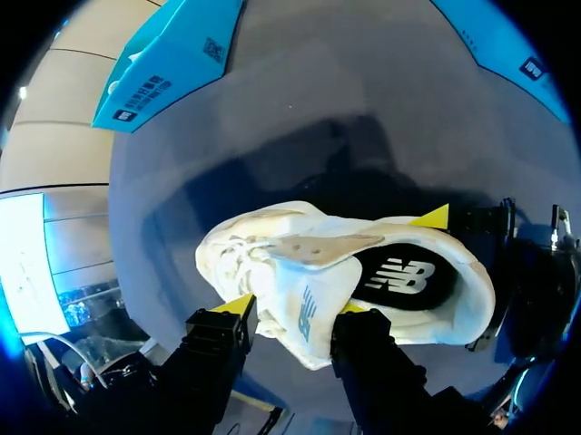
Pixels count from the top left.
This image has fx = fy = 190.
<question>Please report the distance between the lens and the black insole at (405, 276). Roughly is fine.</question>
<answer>That's 14 centimeters.</answer>
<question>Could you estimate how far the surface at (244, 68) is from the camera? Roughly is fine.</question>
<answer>About 22 centimeters from the camera.</answer>
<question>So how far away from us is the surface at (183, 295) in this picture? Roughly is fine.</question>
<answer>I'd estimate 31 centimeters.</answer>
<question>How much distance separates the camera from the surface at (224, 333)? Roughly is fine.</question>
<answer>About 7 centimeters.</answer>
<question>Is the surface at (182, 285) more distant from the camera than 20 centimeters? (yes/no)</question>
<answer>yes</answer>
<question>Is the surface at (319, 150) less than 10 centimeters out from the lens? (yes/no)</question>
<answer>no</answer>
